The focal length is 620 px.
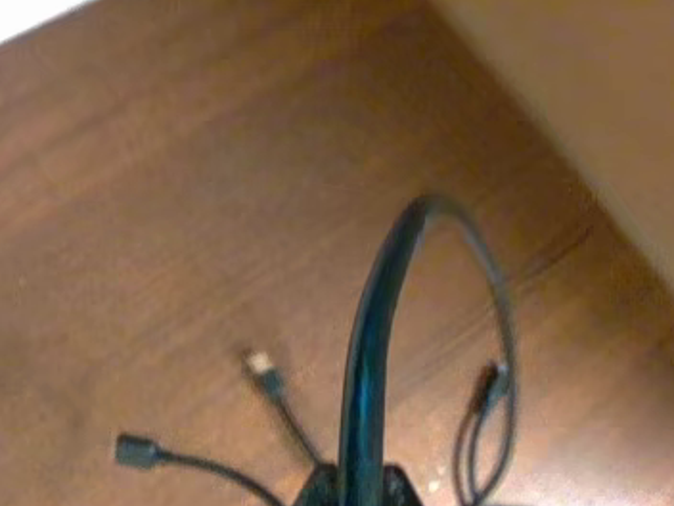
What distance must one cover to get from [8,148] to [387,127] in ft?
0.995

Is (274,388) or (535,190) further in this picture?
(535,190)

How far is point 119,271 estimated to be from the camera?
1.550 ft

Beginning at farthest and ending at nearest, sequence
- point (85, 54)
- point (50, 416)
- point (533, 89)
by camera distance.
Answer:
point (533, 89) → point (85, 54) → point (50, 416)

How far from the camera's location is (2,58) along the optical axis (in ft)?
1.677

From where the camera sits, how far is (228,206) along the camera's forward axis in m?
0.501

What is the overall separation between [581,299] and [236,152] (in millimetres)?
315

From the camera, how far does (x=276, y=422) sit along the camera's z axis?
0.455m

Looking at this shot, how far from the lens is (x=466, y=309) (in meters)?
0.505

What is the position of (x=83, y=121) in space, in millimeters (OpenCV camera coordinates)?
(-201, -104, 505)

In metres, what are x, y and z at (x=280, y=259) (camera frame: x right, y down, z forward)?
(-0.044, 0.006, 0.494)

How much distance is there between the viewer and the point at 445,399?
479mm

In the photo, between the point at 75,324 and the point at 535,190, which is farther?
the point at 535,190

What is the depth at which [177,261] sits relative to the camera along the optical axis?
1.578 ft

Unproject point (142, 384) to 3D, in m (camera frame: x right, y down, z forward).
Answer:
(-0.140, 0.095, 0.449)

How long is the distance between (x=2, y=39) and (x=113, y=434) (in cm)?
32.9

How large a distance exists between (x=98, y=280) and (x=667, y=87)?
0.441m

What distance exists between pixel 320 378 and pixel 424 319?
0.315 ft

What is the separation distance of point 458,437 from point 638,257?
23.5cm

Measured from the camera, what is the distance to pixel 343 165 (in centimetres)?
52.8

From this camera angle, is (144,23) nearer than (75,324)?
No

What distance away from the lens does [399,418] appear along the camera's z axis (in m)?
0.469

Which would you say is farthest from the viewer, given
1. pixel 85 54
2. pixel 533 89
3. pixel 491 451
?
pixel 533 89
